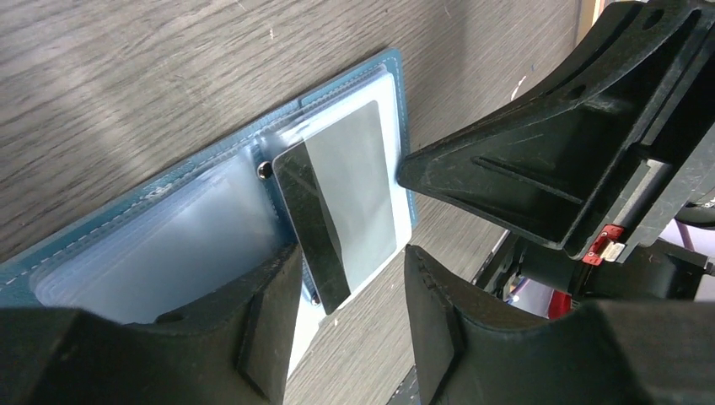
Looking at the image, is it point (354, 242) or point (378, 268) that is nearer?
point (354, 242)

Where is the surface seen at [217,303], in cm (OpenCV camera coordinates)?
(-3.2, 2.2, 8.3)

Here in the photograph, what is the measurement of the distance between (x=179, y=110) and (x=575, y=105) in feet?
0.452

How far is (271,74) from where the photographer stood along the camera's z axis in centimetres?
12.1

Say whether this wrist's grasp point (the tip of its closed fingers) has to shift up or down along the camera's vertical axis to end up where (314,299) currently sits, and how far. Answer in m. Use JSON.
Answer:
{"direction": "down", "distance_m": 0.024}

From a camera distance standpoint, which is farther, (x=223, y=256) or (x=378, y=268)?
(x=378, y=268)

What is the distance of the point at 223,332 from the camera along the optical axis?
62 mm

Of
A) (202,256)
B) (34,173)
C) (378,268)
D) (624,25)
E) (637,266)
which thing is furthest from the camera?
(637,266)

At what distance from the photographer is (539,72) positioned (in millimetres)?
312

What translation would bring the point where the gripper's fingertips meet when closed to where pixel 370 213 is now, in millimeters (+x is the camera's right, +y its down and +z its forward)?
(9, -14, 24)

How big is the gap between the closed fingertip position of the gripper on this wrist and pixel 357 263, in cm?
3.0

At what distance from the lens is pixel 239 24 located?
0.108m

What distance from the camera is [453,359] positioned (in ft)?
0.236

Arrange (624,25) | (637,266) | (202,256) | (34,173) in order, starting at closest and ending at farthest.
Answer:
(34,173) → (202,256) → (624,25) → (637,266)

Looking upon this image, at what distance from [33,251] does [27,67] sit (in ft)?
0.140

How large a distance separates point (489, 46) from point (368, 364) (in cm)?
21.9

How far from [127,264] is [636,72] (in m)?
0.185

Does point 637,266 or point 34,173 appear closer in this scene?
point 34,173

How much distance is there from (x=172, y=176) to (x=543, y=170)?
147 mm

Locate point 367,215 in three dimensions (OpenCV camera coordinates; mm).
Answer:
(5, 5, 171)

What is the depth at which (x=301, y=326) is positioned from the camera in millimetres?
164

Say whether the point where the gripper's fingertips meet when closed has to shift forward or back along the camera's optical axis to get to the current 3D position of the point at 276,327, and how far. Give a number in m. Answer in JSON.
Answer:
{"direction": "back", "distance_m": 0.050}

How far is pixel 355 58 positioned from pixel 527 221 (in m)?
0.107

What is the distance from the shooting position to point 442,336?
3.15 inches

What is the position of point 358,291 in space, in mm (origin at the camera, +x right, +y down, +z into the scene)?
(1, 44, 186)

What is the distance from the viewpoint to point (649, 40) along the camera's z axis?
0.405 ft

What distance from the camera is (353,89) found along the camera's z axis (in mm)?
147
